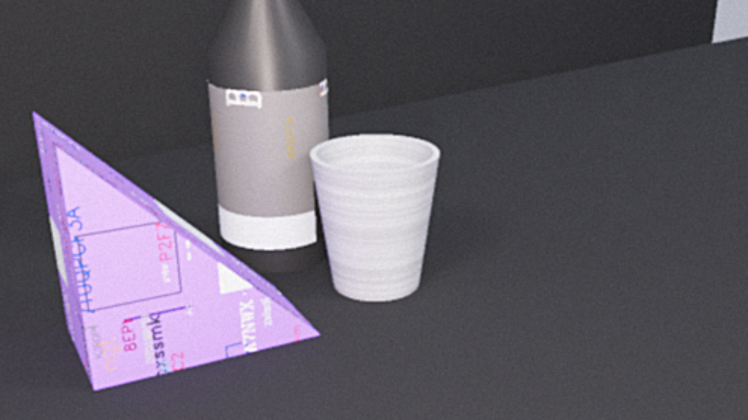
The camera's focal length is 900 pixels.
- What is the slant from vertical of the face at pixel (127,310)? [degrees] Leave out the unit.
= 0
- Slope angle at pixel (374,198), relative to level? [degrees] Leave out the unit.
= 82
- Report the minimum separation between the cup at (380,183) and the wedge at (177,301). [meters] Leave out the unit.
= 0.029
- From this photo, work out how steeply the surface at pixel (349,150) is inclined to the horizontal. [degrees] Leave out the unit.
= 82
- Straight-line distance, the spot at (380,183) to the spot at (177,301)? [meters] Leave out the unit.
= 0.115
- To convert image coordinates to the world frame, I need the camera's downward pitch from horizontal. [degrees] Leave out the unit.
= 20
